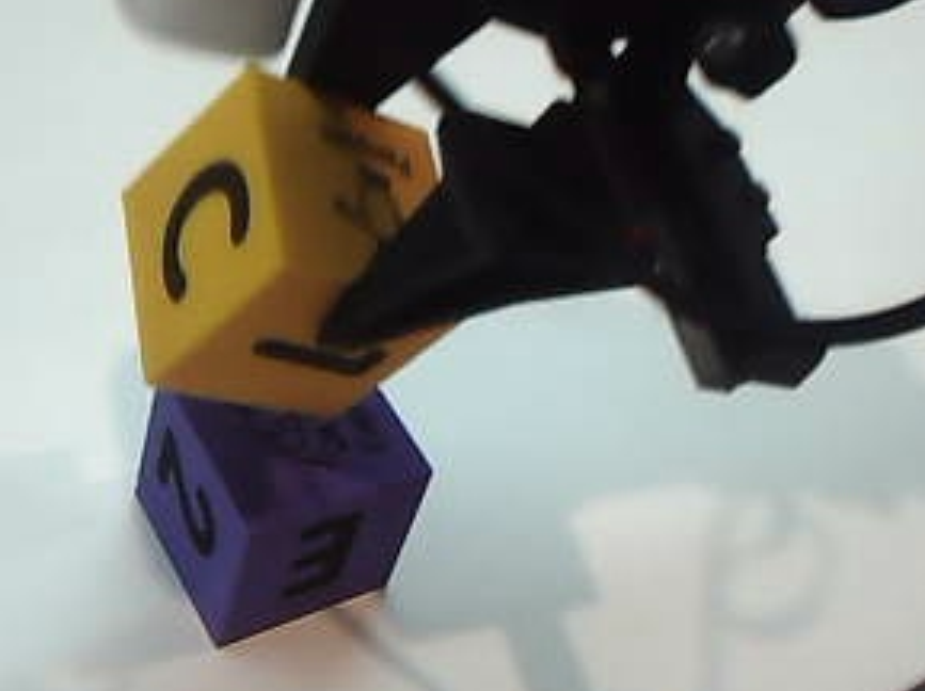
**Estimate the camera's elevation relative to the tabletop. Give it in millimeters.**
about 324 millimetres

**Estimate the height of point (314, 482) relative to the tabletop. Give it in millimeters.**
about 50 millimetres

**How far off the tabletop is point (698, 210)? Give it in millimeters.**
about 178 millimetres

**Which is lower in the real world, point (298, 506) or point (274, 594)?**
point (274, 594)

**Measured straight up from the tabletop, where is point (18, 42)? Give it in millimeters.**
about 0 millimetres

